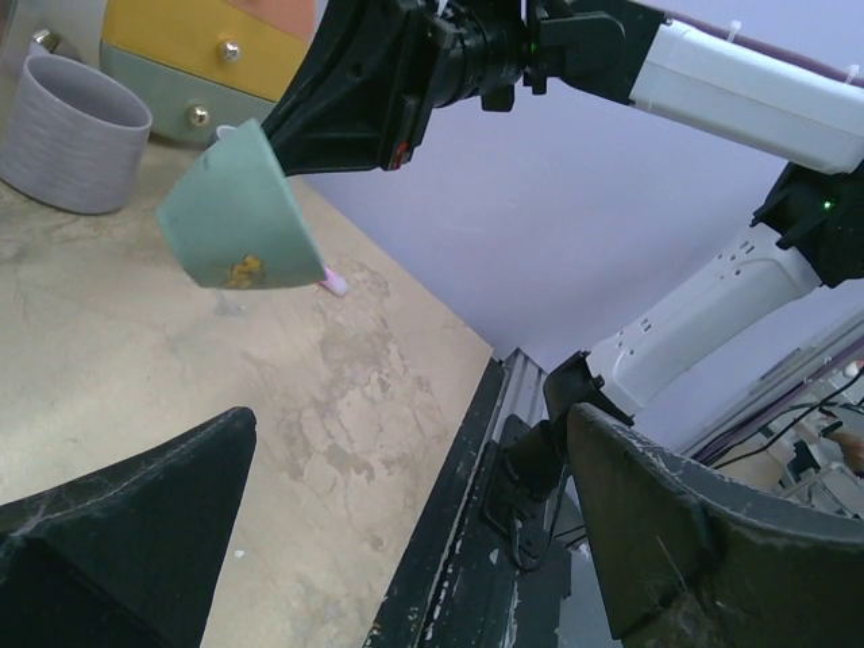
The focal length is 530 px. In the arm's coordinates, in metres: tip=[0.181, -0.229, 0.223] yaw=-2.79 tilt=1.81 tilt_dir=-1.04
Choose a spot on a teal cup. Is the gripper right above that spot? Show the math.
Teal cup: pixel (235, 230)
Going straight down, the gripper lands: below the picture
Offset right in the picture ~ -0.075 m
Offset up in the picture ~ 0.113 m
Picture right, in the arm's axes = (cos(yaw), sin(yaw)) = (cos(-2.79), sin(-2.79)) = (-0.939, -0.344)
Picture up, in the arm's axes = (-sin(yaw), cos(yaw)) = (0.344, -0.939)
Move = offset right * picture right + offset up * picture up = -0.075 * (-0.939, -0.344) + 0.113 * (0.344, -0.939) = (0.109, -0.080) m
Target = tip + move = (0.181, -0.229) + (0.109, -0.080) = (0.290, -0.309) m
Distance to move = sqrt(0.109**2 + (-0.080)**2) = 0.135 m
Lined up (within 0.02 m)? 0.135 >= 0.02, so no
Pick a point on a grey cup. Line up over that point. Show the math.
Grey cup: pixel (73, 145)
Going straight down, the gripper lands: below the picture
Offset right in the picture ~ -0.221 m
Offset up in the picture ~ 0.296 m
Picture right, in the arm's axes = (cos(yaw), sin(yaw)) = (cos(-2.79), sin(-2.79)) = (-0.939, -0.344)
Picture up, in the arm's axes = (-sin(yaw), cos(yaw)) = (0.344, -0.939)
Move = offset right * picture right + offset up * picture up = -0.221 * (-0.939, -0.344) + 0.296 * (0.344, -0.939) = (0.309, -0.202) m
Target = tip + move = (0.181, -0.229) + (0.309, -0.202) = (0.490, -0.431) m
Distance to move = sqrt(0.309**2 + (-0.202)**2) = 0.369 m
Lined up already (within 0.02 m)? 0.369 >= 0.02, so no
